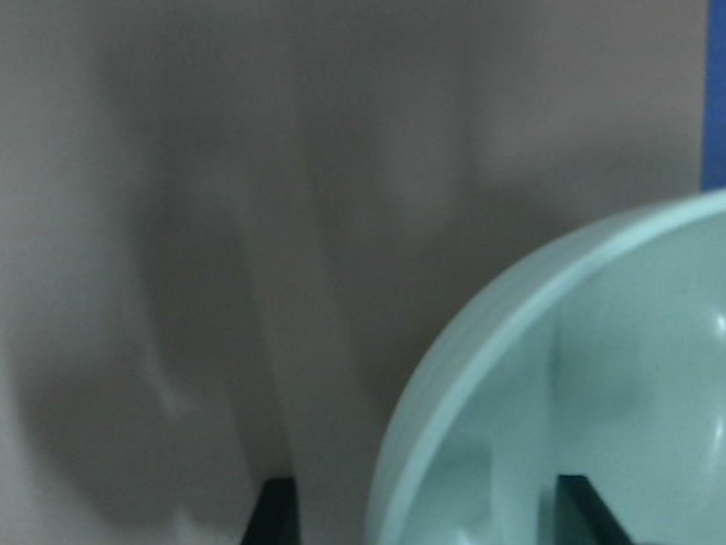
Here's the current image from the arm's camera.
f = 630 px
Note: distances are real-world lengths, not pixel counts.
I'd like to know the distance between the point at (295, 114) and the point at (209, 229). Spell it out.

Three centimetres

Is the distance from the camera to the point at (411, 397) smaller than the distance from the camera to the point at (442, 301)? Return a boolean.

True

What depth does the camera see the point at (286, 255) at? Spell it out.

Fourteen centimetres

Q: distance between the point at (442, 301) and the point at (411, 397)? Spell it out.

Three centimetres

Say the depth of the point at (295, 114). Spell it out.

Thirteen centimetres

